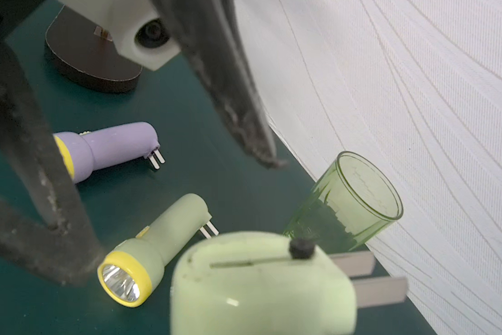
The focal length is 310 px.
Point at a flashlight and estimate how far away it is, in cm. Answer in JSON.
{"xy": [130, 269], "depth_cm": 24.7}
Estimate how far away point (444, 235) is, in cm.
44.8
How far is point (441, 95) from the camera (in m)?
0.41
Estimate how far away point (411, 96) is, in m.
0.44
